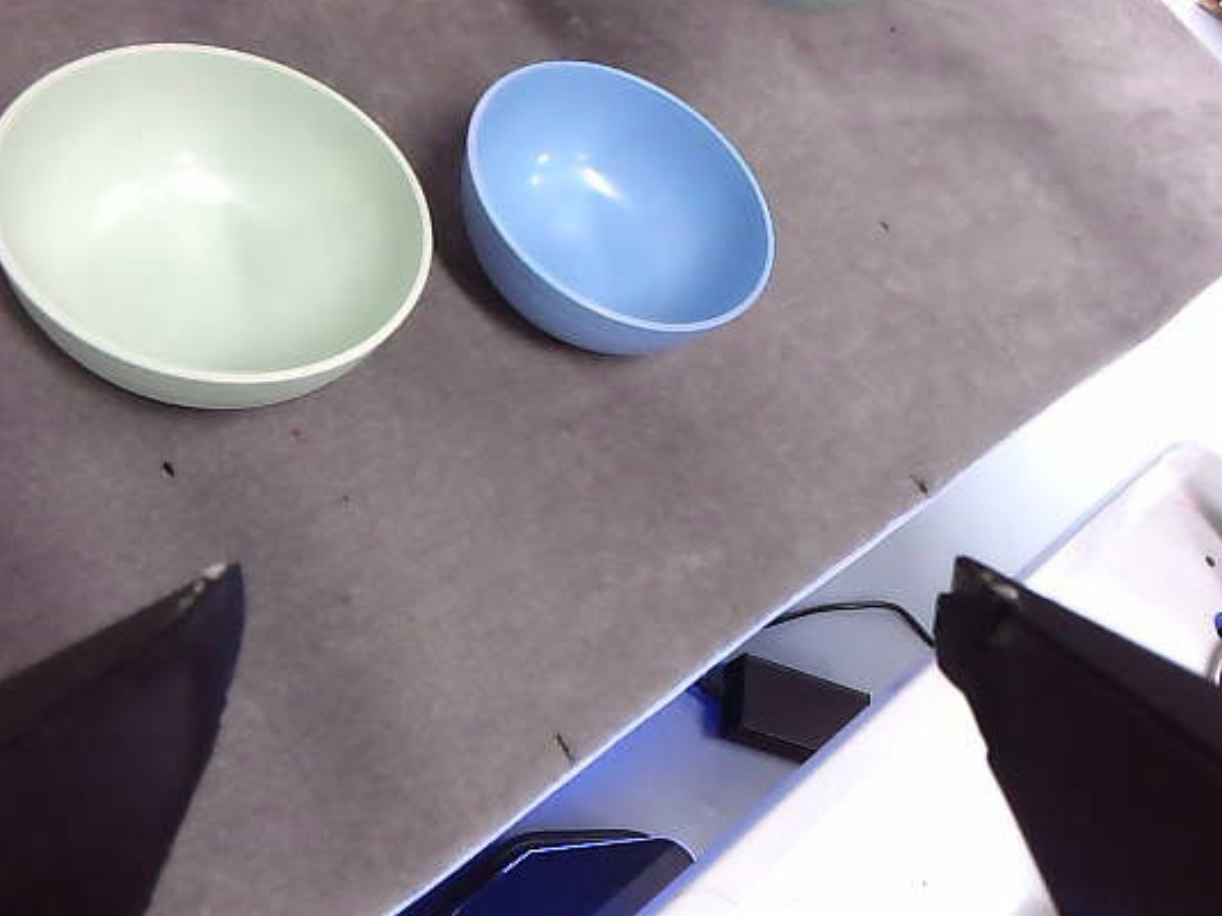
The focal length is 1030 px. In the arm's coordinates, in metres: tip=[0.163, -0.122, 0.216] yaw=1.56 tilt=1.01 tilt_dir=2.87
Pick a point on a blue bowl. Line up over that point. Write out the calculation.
Blue bowl: pixel (617, 220)
Going straight down, the gripper lands at: (315, 880)
Offset right in the picture ≈ 0.096 m
Offset up in the picture ≈ 0.284 m
Picture right, in the arm's axes = (cos(yaw), sin(yaw)) = (cos(1.56), sin(1.56)) = (0.011, 1.000)
Picture up, in the arm's axes = (-sin(yaw), cos(yaw)) = (-1.000, 0.011)
Move = offset right · picture right + offset up · picture up = 0.096 · (0.011, 1.000) + 0.284 · (-1.000, 0.011) = (-0.283, 0.099) m
Goal = tip + move = (0.163, -0.122) + (-0.283, 0.099) = (-0.120, -0.023) m
Length of the move = √((-0.283)² + 0.099²) = 0.300 m
Lined up already (within 0.02 m)? 0.300 ≥ 0.02, so no
